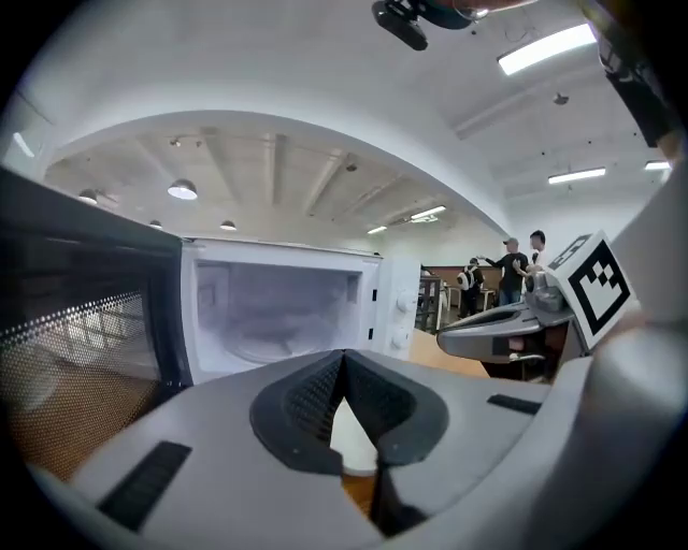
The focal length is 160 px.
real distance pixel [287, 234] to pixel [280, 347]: 5.33 m
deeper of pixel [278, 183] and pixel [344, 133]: Pixel [278, 183]
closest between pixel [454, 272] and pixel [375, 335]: Pixel [375, 335]
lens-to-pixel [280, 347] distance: 0.31 m
